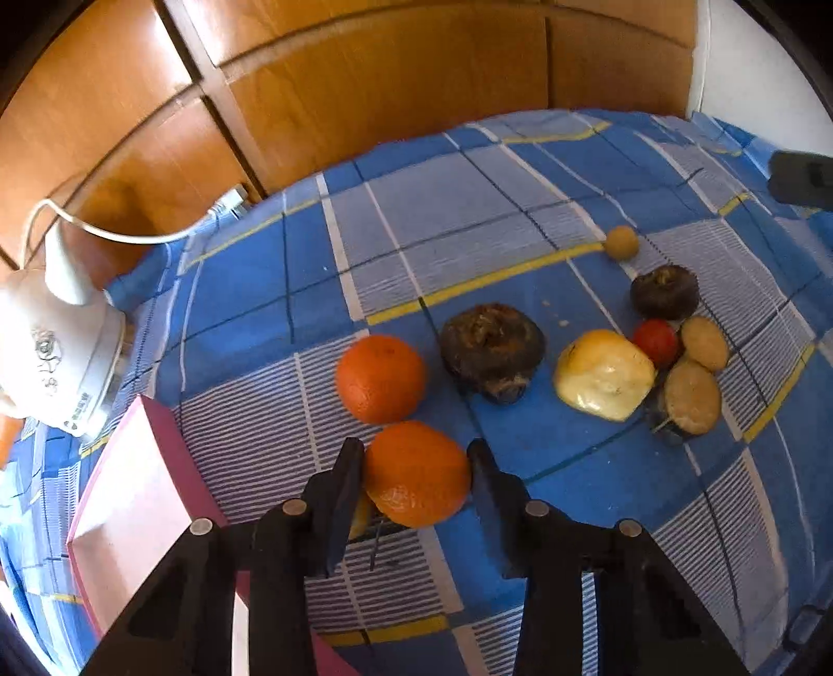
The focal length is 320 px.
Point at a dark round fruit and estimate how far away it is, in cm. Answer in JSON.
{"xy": [492, 351], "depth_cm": 13.3}
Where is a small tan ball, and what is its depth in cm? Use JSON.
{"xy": [622, 242], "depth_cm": 16.0}
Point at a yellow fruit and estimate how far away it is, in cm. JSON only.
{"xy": [604, 375], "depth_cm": 11.9}
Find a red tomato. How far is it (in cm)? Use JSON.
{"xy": [656, 341], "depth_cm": 12.2}
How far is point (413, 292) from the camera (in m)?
0.184
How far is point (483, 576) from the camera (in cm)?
10.9
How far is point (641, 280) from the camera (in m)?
0.137
